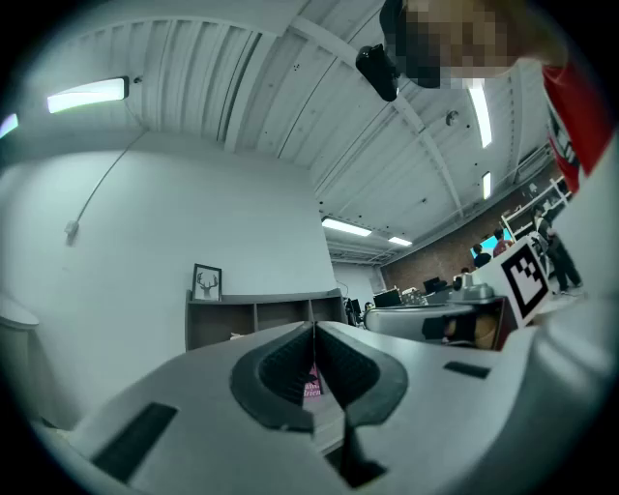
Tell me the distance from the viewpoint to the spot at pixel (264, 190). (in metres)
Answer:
1.194
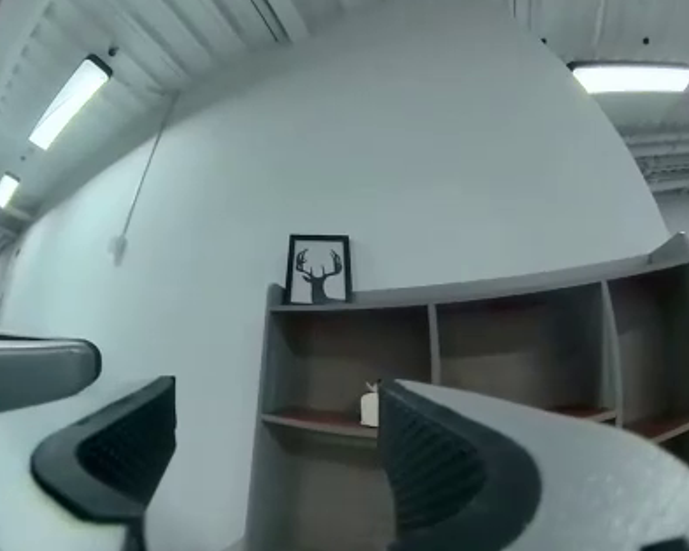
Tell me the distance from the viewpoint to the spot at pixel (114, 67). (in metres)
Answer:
1.041
